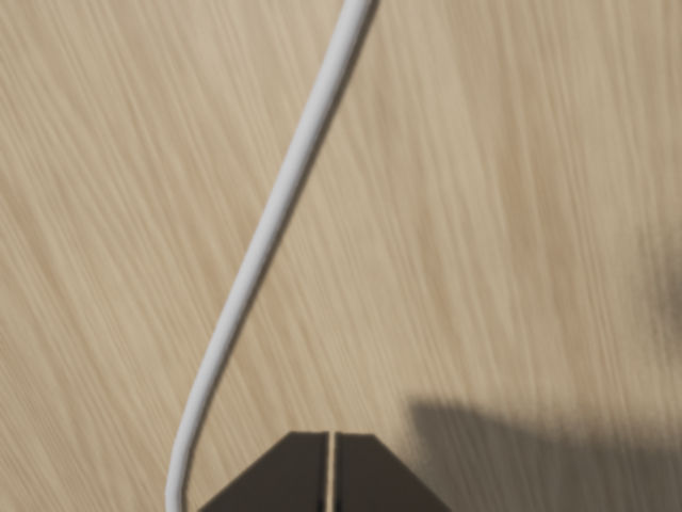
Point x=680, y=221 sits 11.9 cm from the camera.
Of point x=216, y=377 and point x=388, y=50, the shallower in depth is point x=388, y=50.
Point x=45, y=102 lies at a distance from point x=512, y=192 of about 12.6 cm.
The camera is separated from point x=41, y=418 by 18.6 cm.
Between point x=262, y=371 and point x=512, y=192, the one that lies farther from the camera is point x=262, y=371.
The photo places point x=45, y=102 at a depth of 14.2 cm.
